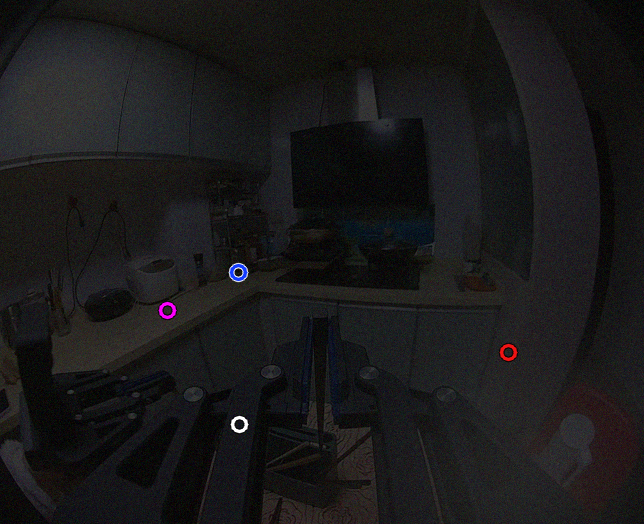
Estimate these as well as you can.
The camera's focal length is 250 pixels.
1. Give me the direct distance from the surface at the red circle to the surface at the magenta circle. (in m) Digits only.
1.41
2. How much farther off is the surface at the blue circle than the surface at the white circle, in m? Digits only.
1.37
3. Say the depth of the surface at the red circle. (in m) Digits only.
0.70
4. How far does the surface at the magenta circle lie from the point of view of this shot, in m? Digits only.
0.93
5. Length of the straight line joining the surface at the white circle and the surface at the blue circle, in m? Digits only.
1.45
